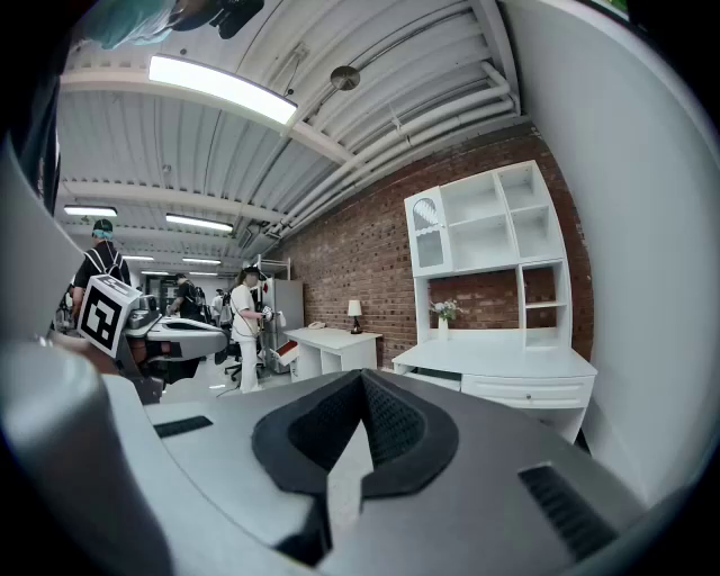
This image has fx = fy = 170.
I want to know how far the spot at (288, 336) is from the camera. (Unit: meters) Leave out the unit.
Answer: 2.04
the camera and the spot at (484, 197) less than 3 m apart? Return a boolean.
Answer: True
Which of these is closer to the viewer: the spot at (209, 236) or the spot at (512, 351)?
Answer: spot at (512, 351)
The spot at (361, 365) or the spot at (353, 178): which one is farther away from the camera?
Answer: spot at (353, 178)
